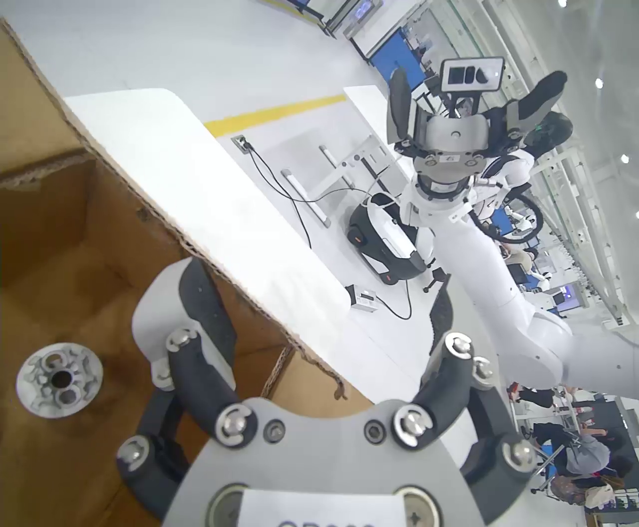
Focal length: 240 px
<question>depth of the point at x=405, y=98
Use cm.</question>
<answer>~20.3 cm</answer>
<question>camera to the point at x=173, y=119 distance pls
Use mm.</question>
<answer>~424 mm</answer>
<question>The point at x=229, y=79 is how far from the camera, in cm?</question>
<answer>~165.5 cm</answer>
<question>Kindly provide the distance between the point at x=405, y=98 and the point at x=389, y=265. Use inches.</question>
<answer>~65.7 in</answer>
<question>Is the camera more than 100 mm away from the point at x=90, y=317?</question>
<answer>yes</answer>
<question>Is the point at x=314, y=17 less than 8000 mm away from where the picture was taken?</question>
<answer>yes</answer>
